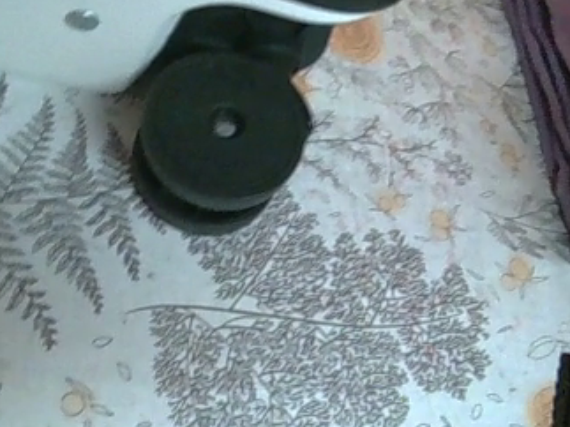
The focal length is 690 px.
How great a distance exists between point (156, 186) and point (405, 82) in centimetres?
15.7

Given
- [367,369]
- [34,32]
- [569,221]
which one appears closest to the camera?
[34,32]

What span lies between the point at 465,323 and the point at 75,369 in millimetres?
168

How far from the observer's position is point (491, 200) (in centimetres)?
34.3

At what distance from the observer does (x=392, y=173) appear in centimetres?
31.9

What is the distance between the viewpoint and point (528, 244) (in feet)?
1.128

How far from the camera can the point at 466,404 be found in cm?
29.2

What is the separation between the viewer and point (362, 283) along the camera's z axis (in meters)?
0.290

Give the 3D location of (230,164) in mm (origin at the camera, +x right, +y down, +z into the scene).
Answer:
(-18, -16, 228)

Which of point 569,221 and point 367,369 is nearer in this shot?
point 367,369

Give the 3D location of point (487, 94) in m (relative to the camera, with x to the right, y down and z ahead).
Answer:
(0.109, -0.064, 0.372)

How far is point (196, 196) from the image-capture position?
0.735 feet

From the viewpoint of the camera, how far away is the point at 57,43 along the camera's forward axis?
0.225m

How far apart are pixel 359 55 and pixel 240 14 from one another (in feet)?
0.406

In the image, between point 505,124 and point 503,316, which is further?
point 505,124

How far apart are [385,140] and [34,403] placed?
0.192 m

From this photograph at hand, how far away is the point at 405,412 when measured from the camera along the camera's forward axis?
10.92 inches

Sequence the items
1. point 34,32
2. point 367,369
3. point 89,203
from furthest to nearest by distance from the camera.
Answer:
1. point 367,369
2. point 89,203
3. point 34,32

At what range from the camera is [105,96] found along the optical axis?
0.264 meters

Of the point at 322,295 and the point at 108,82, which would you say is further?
the point at 322,295

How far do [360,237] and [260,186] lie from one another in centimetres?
8.2

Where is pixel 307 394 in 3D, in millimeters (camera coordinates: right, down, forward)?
(8, 66, 260)

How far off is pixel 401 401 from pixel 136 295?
0.113 metres
